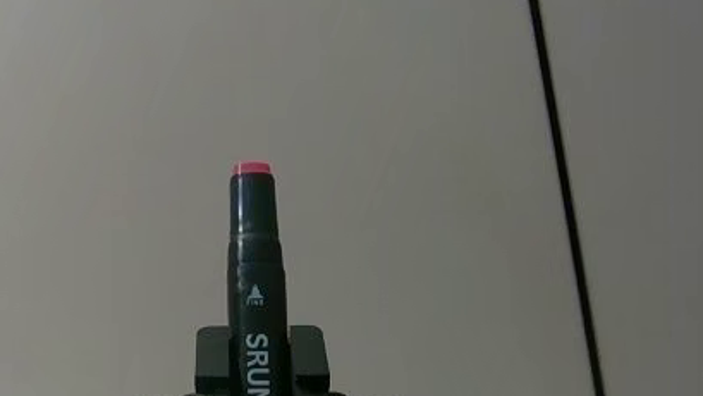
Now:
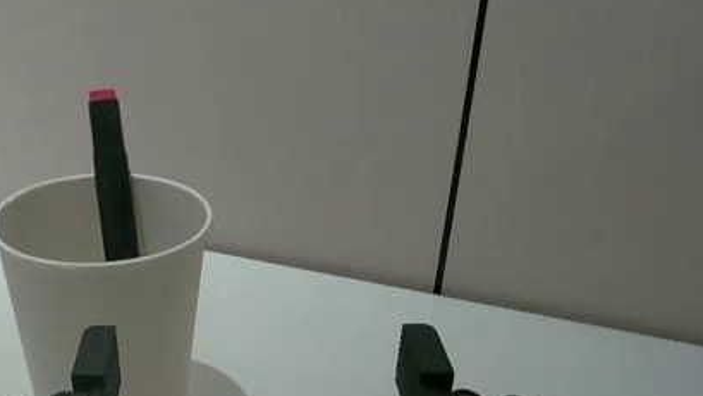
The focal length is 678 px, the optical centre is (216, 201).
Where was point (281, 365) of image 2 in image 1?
out of view
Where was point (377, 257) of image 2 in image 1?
out of view
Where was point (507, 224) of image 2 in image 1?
out of view
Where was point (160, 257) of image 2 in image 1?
out of view
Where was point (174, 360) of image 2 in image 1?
out of view
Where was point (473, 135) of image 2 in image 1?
out of view
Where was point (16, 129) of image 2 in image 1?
out of view
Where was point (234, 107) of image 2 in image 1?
out of view
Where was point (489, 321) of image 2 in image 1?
out of view
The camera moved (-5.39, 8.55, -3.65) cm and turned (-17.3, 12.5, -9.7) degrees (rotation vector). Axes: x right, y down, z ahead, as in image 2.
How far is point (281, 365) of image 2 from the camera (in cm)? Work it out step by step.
Match in image 1: out of view, so can't triangulate
Depth by eye ~ 37.0 cm
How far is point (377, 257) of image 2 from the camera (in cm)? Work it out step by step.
Match in image 1: out of view, so can't triangulate
Depth by eye ~ 45.4 cm
